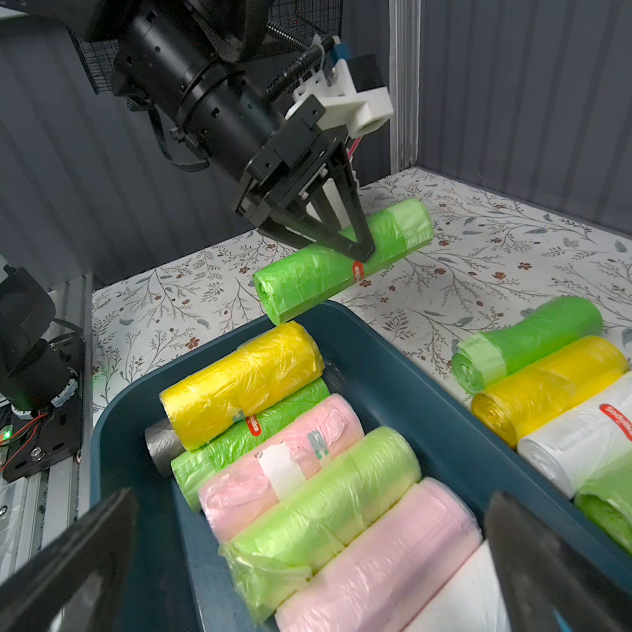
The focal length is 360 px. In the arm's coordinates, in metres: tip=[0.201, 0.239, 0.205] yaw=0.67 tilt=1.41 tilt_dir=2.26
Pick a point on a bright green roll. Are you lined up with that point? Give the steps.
Bright green roll: pixel (282, 549)
Going straight down, the gripper lands: below the picture
Gap right in the picture ≈ -0.039 m
Gap up in the picture ≈ 0.047 m
Picture right, in the arm's axes = (cos(yaw), sin(yaw)) = (cos(0.67), sin(0.67)) = (0.784, 0.621)
Picture up, in the arm's axes = (-sin(yaw), cos(yaw)) = (-0.621, 0.784)
Move = gap right · picture right + gap up · picture up = -0.039 · (0.784, 0.621) + 0.047 · (-0.621, 0.784) = (-0.060, 0.013) m
Goal = tip + move = (0.201, 0.239) + (-0.060, 0.013) = (0.141, 0.252) m
Distance to move = √((-0.060)² + 0.013²) = 0.061 m
Lined up (within 0.02 m)? 0.061 ≥ 0.02, so no
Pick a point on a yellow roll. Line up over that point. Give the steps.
Yellow roll: pixel (225, 393)
Going straight down, the gripper lands: below the picture
Gap right in the picture ≈ -0.088 m
Gap up in the picture ≈ 0.146 m
Picture right, in the arm's axes = (cos(yaw), sin(yaw)) = (cos(0.67), sin(0.67)) = (0.784, 0.621)
Picture up, in the arm's axes = (-sin(yaw), cos(yaw)) = (-0.621, 0.784)
Move = gap right · picture right + gap up · picture up = -0.088 · (0.784, 0.621) + 0.146 · (-0.621, 0.784) = (-0.160, 0.060) m
Goal = tip + move = (0.201, 0.239) + (-0.160, 0.060) = (0.041, 0.299) m
Distance to move = √((-0.160)² + 0.060²) = 0.171 m
Lined up before moving (within 0.02 m)? 0.171 ≥ 0.02, so no
